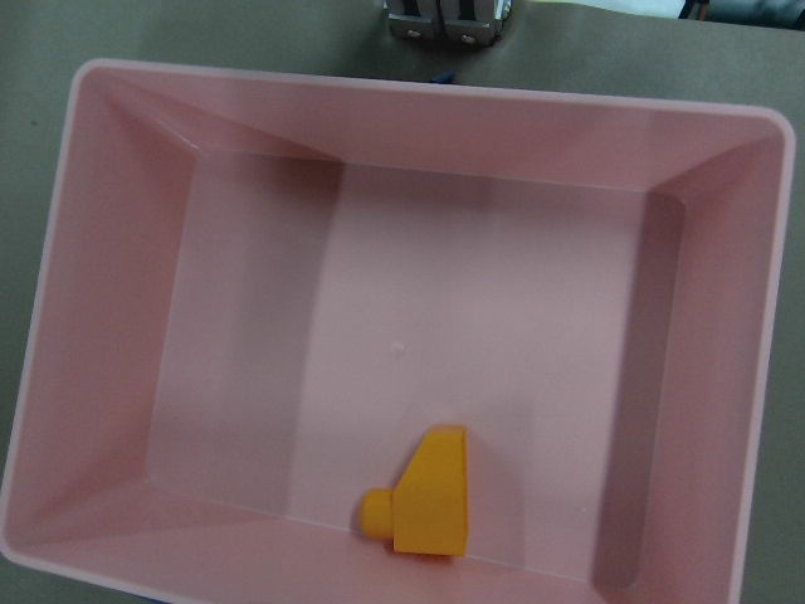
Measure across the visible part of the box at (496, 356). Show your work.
Real size ≈ 32.2 cm
Opposite edges: (33, 323), (764, 376)
Size in the image = √((764 − 33)² + (376 − 323)²) = 733 px
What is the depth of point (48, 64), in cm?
40.6
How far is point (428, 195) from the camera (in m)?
0.351
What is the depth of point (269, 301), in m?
0.363
